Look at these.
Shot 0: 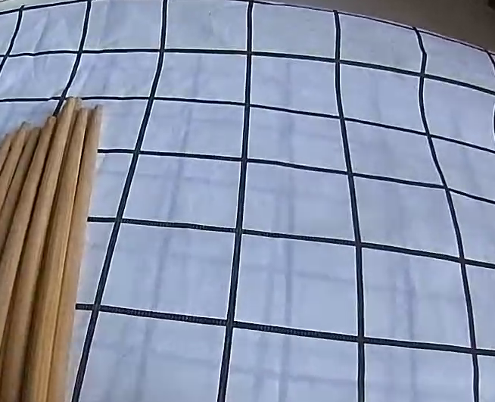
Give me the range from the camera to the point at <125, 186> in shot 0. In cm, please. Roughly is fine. 19 cm from the camera.
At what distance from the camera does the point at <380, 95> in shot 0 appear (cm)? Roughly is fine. 24 cm.
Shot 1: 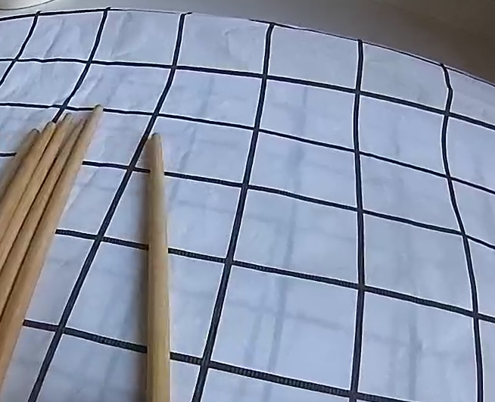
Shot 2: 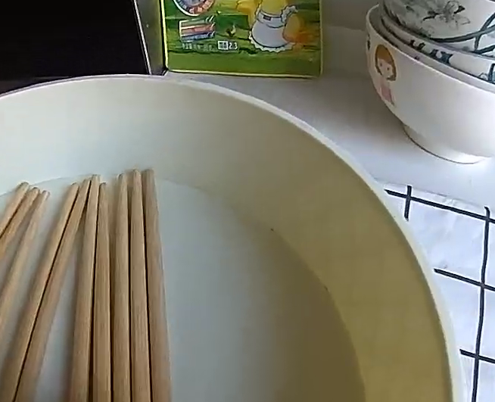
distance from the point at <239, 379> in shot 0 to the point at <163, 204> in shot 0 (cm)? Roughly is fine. Straight line: 8 cm.
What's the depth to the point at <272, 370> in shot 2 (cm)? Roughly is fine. It's about 17 cm away.
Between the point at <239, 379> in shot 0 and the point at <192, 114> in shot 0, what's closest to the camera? The point at <239, 379> in shot 0, by the look of it.
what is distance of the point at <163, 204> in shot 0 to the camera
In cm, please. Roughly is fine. Looks like 18 cm.
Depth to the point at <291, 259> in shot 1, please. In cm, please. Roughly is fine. I'd say 16 cm.
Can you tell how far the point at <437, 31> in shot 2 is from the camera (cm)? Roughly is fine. Around 22 cm.
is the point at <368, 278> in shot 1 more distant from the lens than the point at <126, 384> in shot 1 yes
